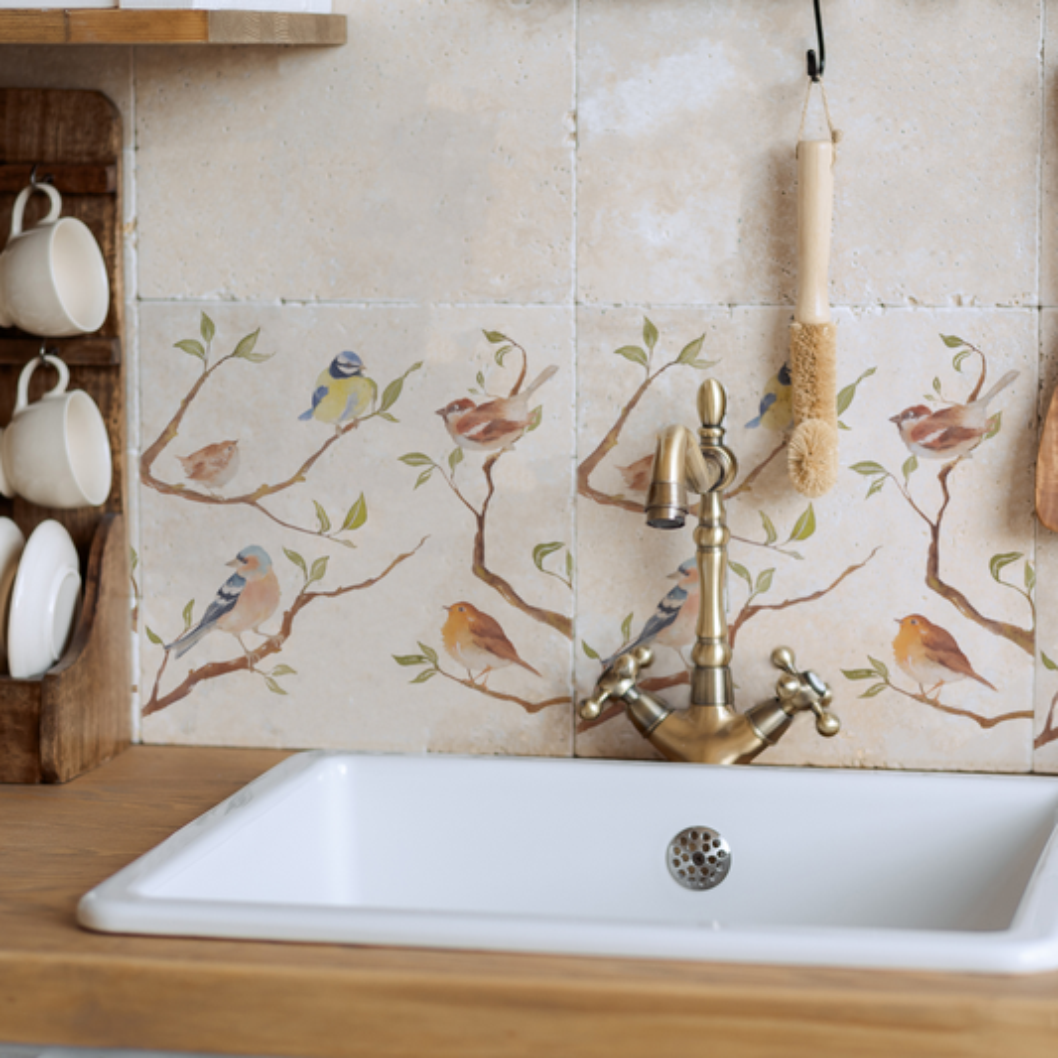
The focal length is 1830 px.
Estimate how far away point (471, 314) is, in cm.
139.5
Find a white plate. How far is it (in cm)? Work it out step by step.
Location: (42, 602)
Edge pixels: (28, 677), (58, 523)
Size in the image = √((58 - 28)² + (677 - 523)²) = 157 px
Actual size ≈ 11.8 cm
Depth = focal length × actual size / size in the image = 1830 × 11.8 / 157 = 137.5 cm
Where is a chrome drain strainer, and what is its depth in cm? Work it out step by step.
Location: (697, 858)
Edge pixels: (671, 840), (725, 876)
Size in the image = √((725 - 671)² + (876 - 840)²) = 65 px
Actual size ≈ 4.6 cm
Depth = focal length × actual size / size in the image = 1830 × 4.6 / 65 = 129.5 cm
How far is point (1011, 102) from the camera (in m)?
1.33
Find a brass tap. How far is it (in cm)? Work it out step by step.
Location: (711, 642)
Edge pixels: (703, 384), (719, 761)
Size in the image = √((719 - 703)² + (761 - 384)²) = 377 px
Actual size ≈ 27.5 cm
Depth = focal length × actual size / size in the image = 1830 × 27.5 / 377 = 133.5 cm
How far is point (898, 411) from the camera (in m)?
1.36
